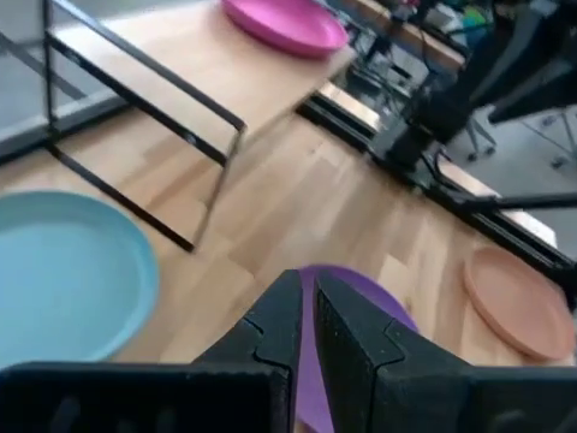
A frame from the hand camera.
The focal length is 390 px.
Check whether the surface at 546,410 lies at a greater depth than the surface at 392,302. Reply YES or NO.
NO
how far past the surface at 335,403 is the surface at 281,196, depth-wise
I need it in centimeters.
46.8 cm
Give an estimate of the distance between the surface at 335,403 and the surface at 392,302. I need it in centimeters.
41.1 cm
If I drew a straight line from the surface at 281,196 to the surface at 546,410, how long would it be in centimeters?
51.5 cm
